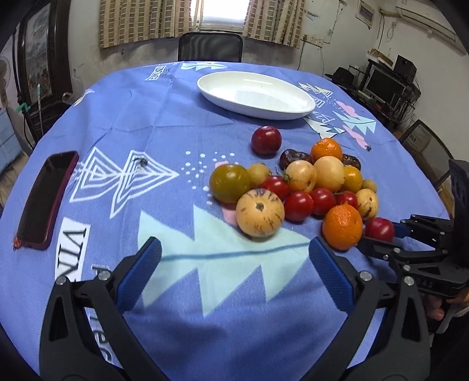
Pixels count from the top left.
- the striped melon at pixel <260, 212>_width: 41 mm
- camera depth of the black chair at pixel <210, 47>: 925 mm
